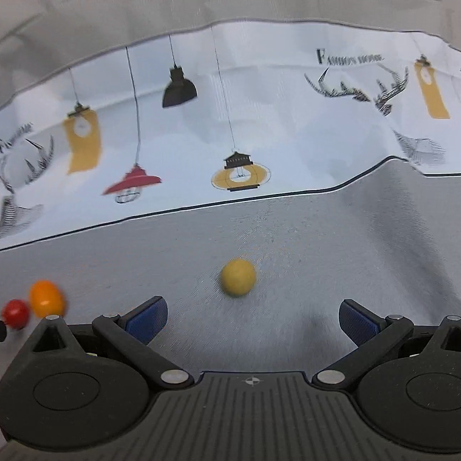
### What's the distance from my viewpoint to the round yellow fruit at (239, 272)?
The round yellow fruit at (239, 272) sits 19 centimeters from the camera.

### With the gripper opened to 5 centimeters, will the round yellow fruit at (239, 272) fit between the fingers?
yes

